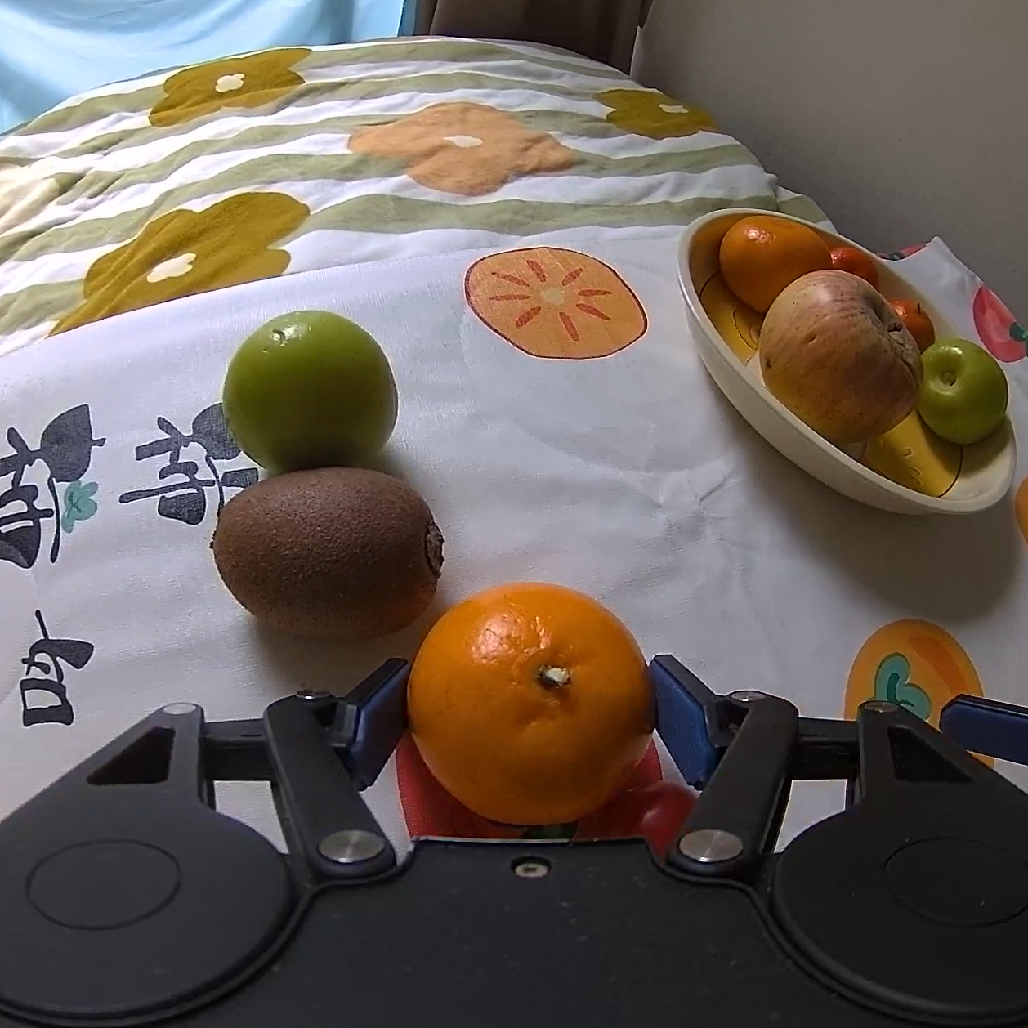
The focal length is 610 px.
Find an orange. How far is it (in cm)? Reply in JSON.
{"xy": [530, 705], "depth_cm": 12.0}
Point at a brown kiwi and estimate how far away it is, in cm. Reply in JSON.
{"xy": [335, 553], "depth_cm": 15.3}
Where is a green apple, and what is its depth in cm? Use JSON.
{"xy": [966, 387], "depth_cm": 23.5}
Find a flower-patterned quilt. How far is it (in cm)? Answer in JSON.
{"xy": [172, 185], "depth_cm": 56.7}
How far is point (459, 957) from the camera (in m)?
0.05
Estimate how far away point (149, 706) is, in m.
0.15
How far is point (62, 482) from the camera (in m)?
0.18
